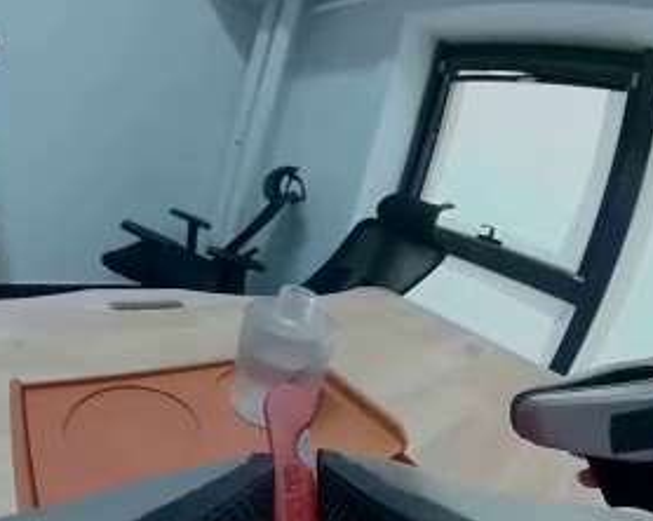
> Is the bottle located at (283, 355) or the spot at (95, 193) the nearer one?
the bottle located at (283, 355)
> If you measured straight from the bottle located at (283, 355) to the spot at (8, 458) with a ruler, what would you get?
approx. 0.222 meters
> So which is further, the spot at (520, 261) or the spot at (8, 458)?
the spot at (520, 261)
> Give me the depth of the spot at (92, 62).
approx. 1.418 meters
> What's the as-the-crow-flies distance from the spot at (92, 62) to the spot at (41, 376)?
approx. 1.823 meters
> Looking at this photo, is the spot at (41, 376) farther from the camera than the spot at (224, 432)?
yes
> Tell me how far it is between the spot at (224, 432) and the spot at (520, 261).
approx. 1.367 meters
